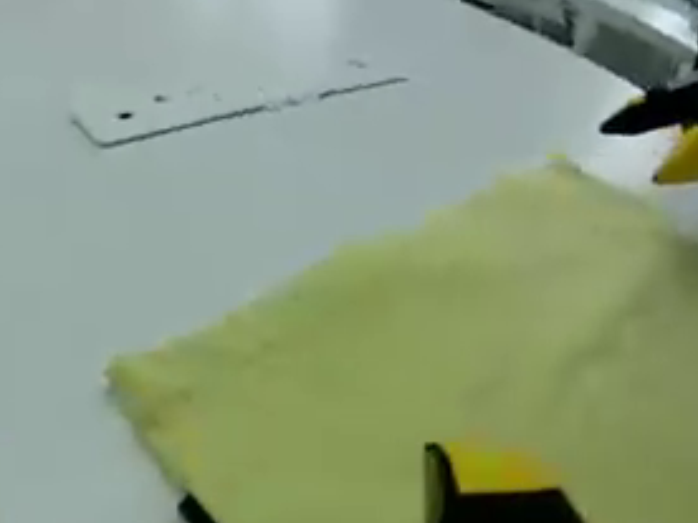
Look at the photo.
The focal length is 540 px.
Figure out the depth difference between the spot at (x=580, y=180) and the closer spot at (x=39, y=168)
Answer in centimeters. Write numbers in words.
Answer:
twelve centimetres
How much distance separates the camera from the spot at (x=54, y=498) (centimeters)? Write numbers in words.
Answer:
fourteen centimetres
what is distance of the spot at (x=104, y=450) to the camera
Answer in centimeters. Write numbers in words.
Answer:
sixteen centimetres
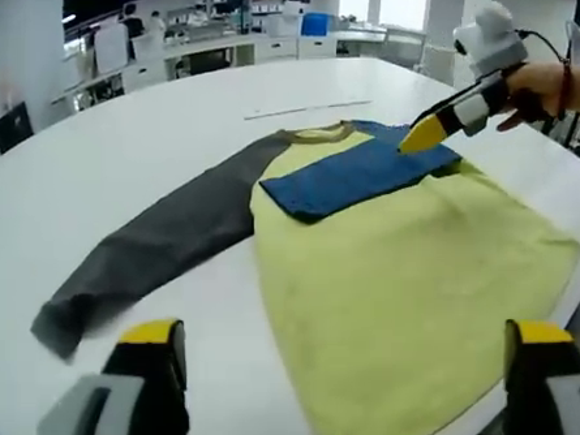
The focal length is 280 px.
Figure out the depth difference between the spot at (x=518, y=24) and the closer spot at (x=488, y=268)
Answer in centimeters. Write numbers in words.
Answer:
two hundred thirty-two centimetres
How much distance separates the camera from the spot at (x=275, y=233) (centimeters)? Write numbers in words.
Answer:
twenty-seven centimetres
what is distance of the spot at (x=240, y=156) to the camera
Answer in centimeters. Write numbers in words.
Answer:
forty centimetres
